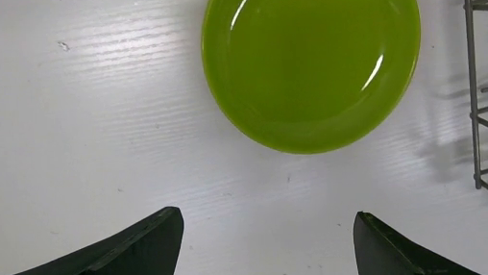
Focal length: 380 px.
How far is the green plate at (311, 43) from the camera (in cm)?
27.0
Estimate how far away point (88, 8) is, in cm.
25.4
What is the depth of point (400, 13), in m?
0.264
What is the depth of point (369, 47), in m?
0.276
